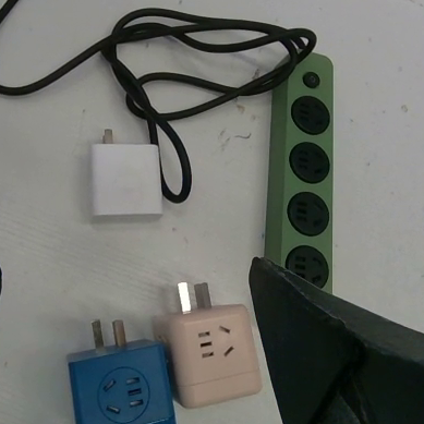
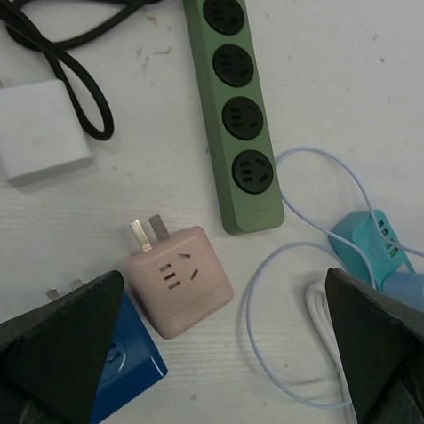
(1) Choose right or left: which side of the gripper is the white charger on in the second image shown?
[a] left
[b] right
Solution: [a]
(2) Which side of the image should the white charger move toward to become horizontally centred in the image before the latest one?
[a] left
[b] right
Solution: [b]
